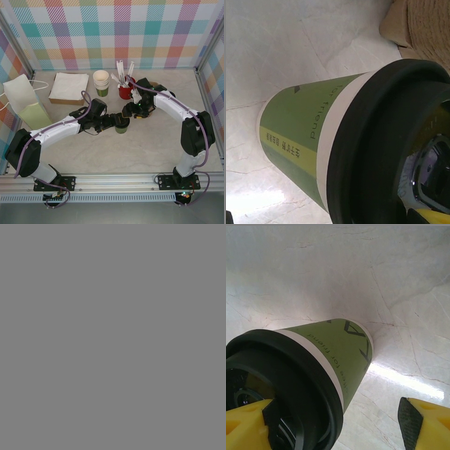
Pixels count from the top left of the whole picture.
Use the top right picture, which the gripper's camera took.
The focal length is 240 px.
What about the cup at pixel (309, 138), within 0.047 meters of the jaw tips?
yes
